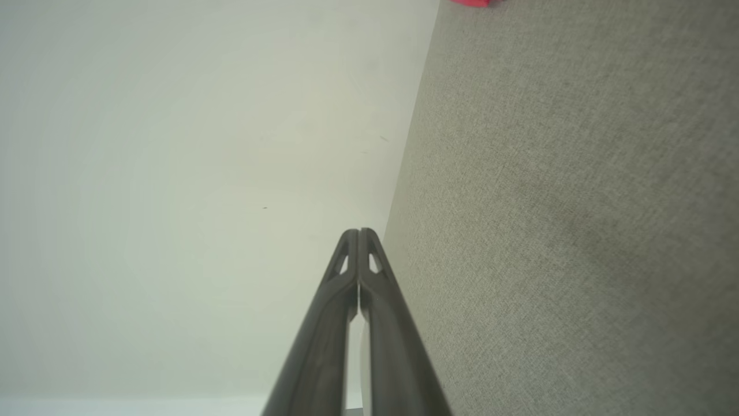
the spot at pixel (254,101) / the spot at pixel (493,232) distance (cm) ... 42.6
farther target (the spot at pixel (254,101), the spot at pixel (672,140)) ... spot at pixel (254,101)
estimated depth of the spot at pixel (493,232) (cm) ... 20.0
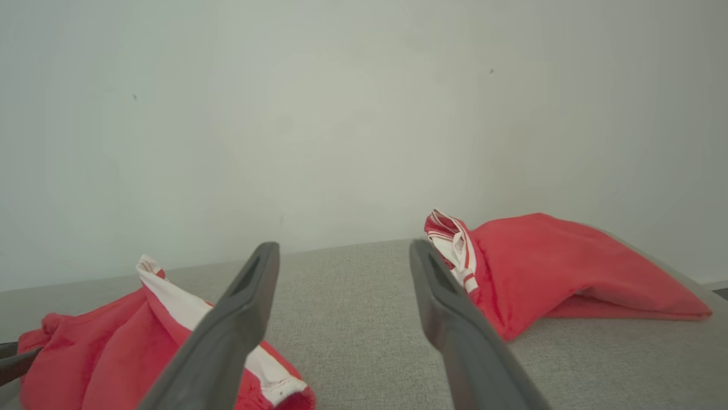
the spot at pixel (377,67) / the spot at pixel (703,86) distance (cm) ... 57.2
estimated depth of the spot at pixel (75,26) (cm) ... 50.1
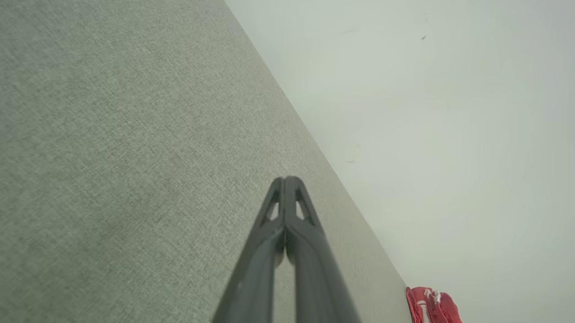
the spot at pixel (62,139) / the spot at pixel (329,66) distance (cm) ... 52.5
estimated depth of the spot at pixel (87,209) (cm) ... 14.3
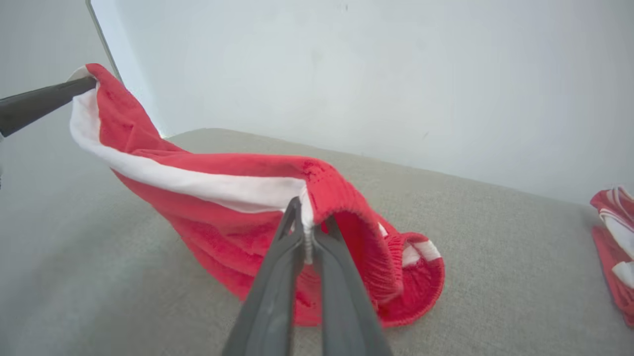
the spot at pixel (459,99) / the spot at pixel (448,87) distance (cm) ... 3.1
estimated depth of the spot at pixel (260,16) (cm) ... 58.8
